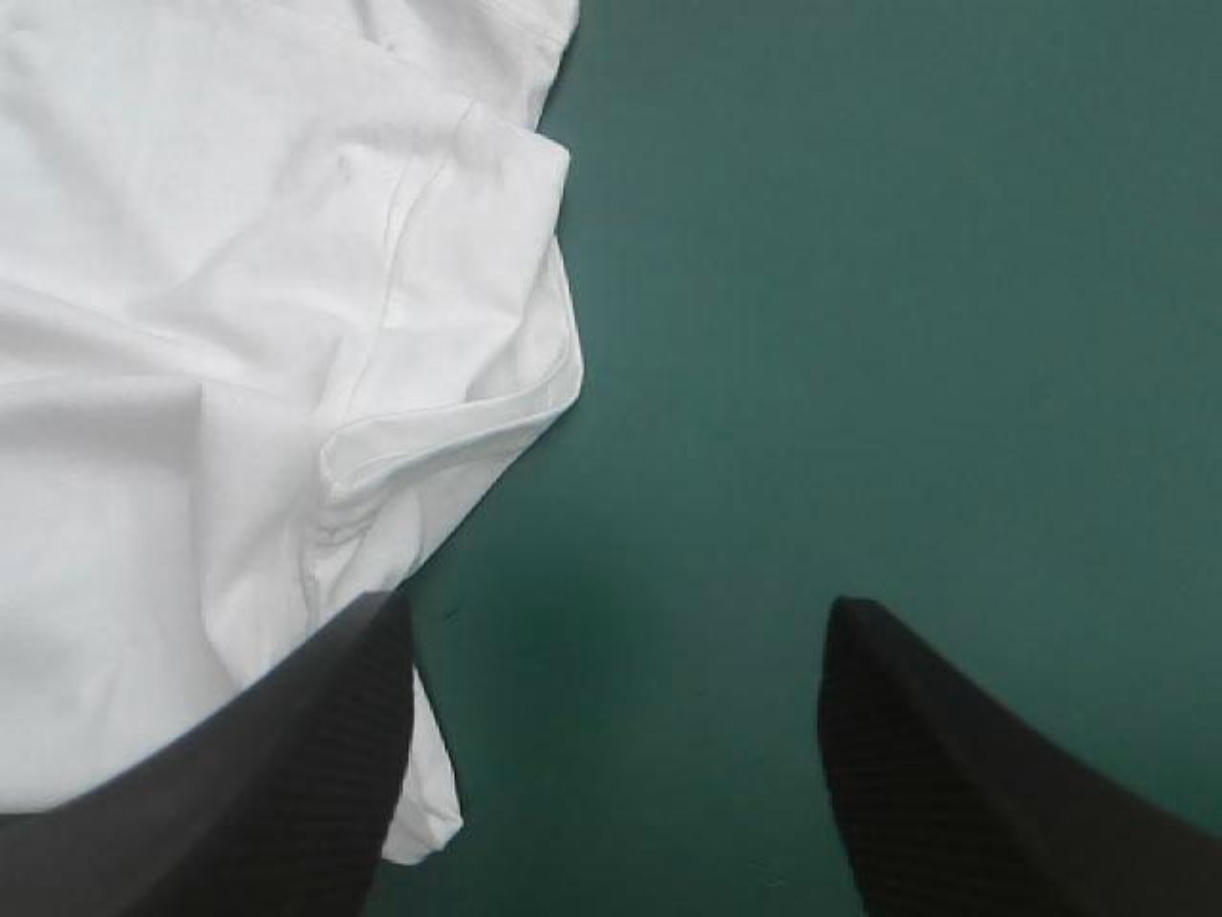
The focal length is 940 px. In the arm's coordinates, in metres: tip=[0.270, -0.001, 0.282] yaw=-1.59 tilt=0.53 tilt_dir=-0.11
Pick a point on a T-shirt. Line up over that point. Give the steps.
T-shirt: pixel (287, 310)
Going straight down, the gripper lands at: (578, 604)
Gap right in the image ≈ -0.100 m
Gap up in the image ≈ 0.096 m
Image right, in the arm's axes = (cos(yaw), sin(yaw)) = (cos(-1.59), sin(-1.59)) = (-0.019, -1.000)
Image up, in the arm's axes = (-sin(yaw), cos(yaw)) = (1.000, -0.019)
Move = gap right × image right + gap up × image up = -0.100 × (-0.019, -1.000) + 0.096 × (1.000, -0.019) = (0.098, 0.098) m
Target = tip + move = (0.270, -0.001) + (0.098, 0.098) = (0.368, 0.097) m
Distance to move = √(0.098² + 0.098²) = 0.139 m
Lined up to begin with (within 0.02 m)? 0.139 ≥ 0.02, so no
